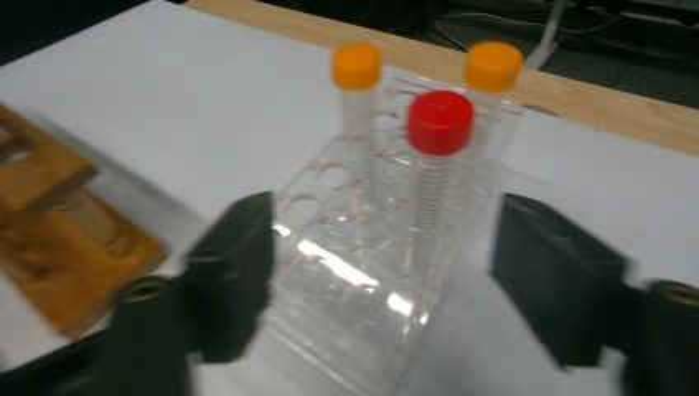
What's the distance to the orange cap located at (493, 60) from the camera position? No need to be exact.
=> 14 cm
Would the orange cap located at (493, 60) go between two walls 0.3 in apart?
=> No
